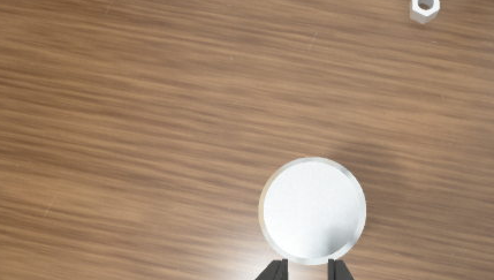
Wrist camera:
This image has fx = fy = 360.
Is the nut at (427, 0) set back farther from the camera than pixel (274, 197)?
yes

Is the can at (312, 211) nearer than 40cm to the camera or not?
yes

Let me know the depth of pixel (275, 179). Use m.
0.216m

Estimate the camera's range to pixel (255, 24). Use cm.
38.7cm

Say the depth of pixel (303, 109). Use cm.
35.2cm

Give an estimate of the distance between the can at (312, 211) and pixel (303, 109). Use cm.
16.5cm

